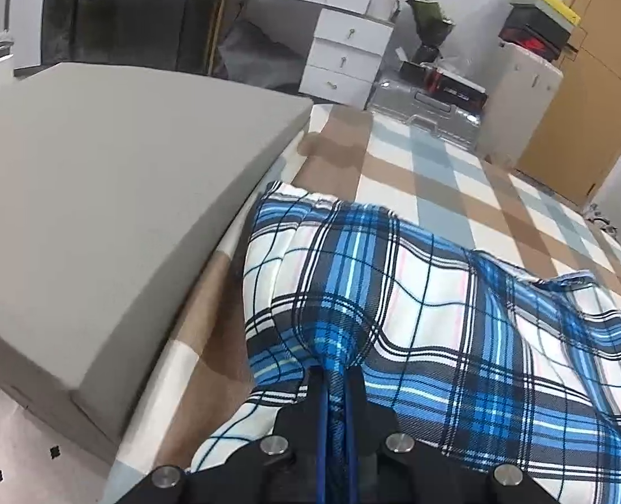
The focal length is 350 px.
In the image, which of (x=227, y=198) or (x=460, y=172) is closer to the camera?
(x=227, y=198)

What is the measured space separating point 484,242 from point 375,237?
0.624ft

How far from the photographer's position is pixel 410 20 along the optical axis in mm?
1408

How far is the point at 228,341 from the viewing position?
153 mm

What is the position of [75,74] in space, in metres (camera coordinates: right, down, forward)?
(-0.266, -0.207, 0.292)

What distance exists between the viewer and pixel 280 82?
1.56m

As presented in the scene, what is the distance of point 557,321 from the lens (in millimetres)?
174

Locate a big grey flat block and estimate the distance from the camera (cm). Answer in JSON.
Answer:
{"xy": [80, 221], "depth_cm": 14.0}

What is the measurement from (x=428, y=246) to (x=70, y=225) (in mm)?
176

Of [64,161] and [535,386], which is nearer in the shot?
[535,386]

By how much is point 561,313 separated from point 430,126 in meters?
1.23

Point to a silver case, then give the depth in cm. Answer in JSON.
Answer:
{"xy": [424, 109], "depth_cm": 121.7}

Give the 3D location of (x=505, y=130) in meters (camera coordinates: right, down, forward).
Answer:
(0.836, -0.560, 1.304)

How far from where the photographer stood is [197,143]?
0.22 metres

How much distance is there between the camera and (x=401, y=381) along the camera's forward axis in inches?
4.93

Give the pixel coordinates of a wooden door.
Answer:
[617, 63]

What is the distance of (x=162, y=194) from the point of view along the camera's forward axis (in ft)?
0.55

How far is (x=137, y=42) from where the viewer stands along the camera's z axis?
1479mm

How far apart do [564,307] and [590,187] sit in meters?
2.21

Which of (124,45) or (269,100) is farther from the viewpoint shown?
(124,45)
